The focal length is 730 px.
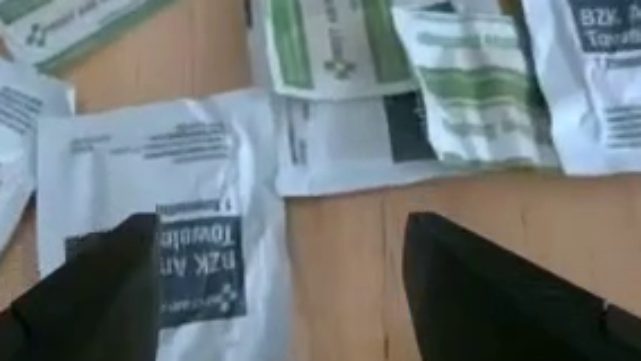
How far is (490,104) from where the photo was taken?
0.15 m

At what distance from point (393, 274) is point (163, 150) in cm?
5.3

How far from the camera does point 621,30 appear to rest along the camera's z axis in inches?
6.24

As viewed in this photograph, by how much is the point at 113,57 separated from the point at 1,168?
1.39 inches

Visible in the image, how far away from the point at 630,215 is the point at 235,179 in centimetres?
7.7

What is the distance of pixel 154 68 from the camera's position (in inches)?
6.31

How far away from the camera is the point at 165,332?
0.14m

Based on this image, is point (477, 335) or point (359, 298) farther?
point (359, 298)

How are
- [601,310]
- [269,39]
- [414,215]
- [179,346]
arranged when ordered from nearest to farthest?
[601,310] → [414,215] → [179,346] → [269,39]

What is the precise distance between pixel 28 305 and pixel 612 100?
0.12m

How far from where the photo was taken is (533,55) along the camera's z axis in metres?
0.16

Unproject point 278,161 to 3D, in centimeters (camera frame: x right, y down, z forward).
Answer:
(-0.9, -0.4, 15.0)

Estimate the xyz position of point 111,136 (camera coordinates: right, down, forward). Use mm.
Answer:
(-45, -9, 153)

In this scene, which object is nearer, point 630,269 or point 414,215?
point 414,215

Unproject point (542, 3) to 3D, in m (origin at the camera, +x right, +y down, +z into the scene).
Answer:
(0.047, -0.038, 0.161)

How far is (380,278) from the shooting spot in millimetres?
145

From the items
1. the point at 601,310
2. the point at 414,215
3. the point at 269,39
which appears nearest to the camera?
the point at 601,310

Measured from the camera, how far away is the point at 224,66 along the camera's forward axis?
160 millimetres

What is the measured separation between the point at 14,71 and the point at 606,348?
136 millimetres

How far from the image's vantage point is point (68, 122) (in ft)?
0.51

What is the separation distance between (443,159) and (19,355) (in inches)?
3.99

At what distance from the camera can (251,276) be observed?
0.470 ft

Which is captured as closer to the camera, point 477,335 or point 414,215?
point 477,335
